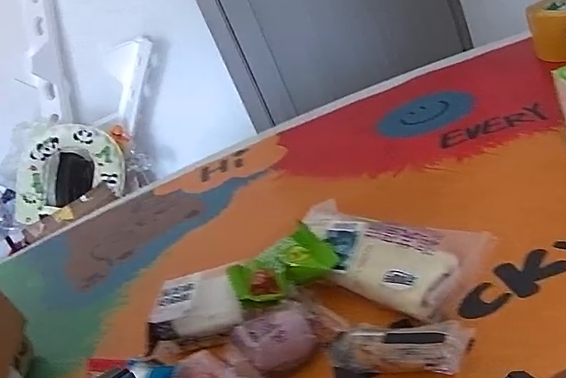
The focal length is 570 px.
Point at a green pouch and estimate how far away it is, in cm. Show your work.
Location: (297, 260)
Edges: (237, 296), (324, 241)
Size in the image = sqrt((324 - 237)^2 + (296 - 241)^2) = 103 px
Actual size: about 5.9 cm
Depth = focal length * actual size / size in the image = 570 * 5.9 / 103 = 32.7 cm
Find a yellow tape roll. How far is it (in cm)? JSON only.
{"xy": [549, 20], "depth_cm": 48.3}
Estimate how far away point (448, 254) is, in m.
0.28
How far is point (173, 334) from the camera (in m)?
0.33
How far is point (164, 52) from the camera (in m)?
1.85
